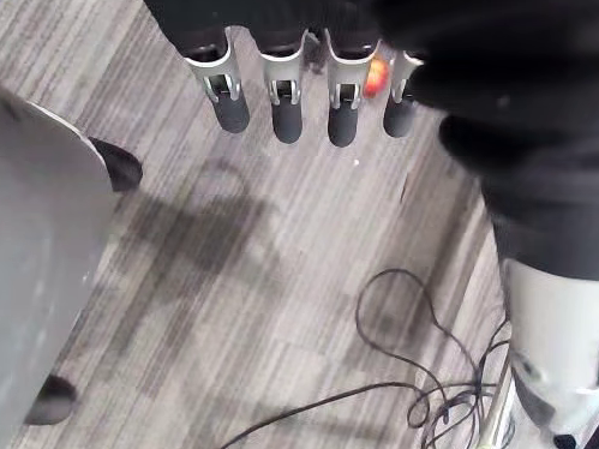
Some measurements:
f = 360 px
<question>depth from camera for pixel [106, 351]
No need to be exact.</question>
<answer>approximately 57 centimetres</answer>
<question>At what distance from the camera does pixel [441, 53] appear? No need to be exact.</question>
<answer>approximately 6 centimetres</answer>
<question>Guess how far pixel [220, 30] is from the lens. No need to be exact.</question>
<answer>approximately 10 centimetres</answer>
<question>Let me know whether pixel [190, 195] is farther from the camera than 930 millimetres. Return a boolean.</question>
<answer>false</answer>
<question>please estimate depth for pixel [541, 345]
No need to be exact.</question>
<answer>approximately 10 centimetres</answer>
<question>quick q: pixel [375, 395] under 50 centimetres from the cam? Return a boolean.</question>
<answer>false</answer>
